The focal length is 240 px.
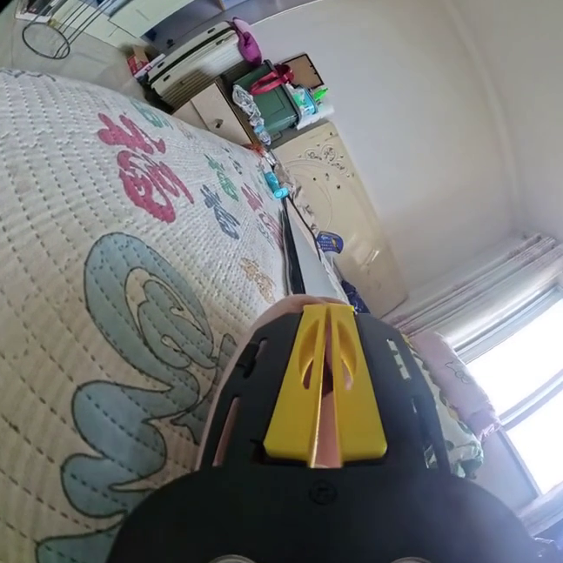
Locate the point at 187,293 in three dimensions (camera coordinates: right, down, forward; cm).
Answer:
(-7.4, 0.9, 18.9)

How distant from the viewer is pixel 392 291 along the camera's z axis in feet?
9.083

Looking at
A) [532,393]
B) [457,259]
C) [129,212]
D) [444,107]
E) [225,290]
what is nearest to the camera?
[129,212]

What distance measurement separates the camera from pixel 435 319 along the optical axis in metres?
2.172

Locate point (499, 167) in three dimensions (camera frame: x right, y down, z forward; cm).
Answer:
(255.0, -149.0, 201.2)

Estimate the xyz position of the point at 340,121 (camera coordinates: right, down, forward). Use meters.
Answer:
(0.491, -1.525, 2.005)

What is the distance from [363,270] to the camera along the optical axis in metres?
2.589

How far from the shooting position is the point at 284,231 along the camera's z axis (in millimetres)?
805

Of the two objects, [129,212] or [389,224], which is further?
[389,224]

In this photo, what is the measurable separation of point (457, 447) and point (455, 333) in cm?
145.3

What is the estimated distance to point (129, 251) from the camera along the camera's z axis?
146 millimetres

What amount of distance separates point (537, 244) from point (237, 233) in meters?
3.426

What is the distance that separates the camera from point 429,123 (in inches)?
75.38

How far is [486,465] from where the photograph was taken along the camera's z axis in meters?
0.983

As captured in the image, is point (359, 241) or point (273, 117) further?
point (359, 241)

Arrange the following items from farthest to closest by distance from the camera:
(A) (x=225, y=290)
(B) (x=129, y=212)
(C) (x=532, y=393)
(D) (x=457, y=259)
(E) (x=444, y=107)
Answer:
(D) (x=457, y=259) → (E) (x=444, y=107) → (C) (x=532, y=393) → (A) (x=225, y=290) → (B) (x=129, y=212)

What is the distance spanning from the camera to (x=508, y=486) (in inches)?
29.64

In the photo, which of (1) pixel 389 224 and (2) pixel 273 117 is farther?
(1) pixel 389 224

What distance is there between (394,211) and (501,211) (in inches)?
64.03

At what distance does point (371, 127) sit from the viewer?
2009 mm

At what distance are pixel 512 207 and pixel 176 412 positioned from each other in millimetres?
3888

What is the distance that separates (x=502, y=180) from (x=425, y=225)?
1.295 m

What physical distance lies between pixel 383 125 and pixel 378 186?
62.9 cm
